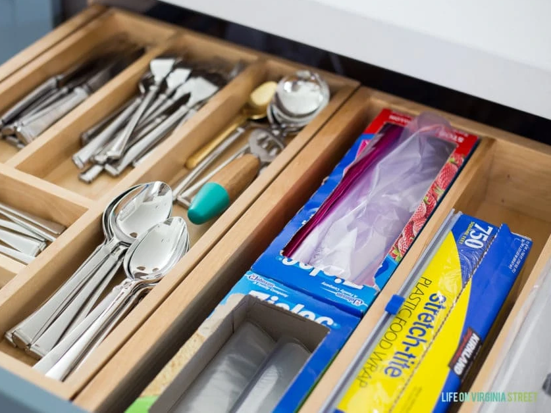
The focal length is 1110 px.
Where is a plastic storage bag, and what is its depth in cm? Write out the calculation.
Pixel: (374, 200)
Opposite edges: (320, 268), (441, 119)
Size in the image = √((441 − 320)² + (268 − 119)²) = 192 px
Real size ≈ 16.2 cm
Distance = focal length × real size / size in the image = 1110 × 16.2 / 192 = 93.7 cm
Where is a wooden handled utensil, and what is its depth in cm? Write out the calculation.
Pixel: (234, 177)
Opposite edges: (191, 221), (275, 135)
Size in the image = √((275 − 191)² + (221 − 135)²) = 120 px
Real size ≈ 10.3 cm
Distance = focal length × real size / size in the image = 1110 × 10.3 / 120 = 95.3 cm
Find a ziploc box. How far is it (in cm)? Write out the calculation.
Pixel: (393, 256)
Opposite edges: (292, 287), (462, 131)
Size in the image = √((462 − 292)² + (287 − 131)²) = 231 px
Real size ≈ 17.9 cm
Distance = focal length × real size / size in the image = 1110 × 17.9 / 231 = 86.0 cm
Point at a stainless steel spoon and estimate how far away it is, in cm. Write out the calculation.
Pixel: (103, 257)
Opposite edges: (20, 346), (165, 183)
Size in the image = √((165 − 20)² + (346 − 183)²) = 218 px
Real size ≈ 17.6 cm
Distance = focal length × real size / size in the image = 1110 × 17.6 / 218 = 89.6 cm
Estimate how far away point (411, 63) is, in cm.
92.4
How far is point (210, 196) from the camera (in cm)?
92.5
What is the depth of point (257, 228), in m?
0.889
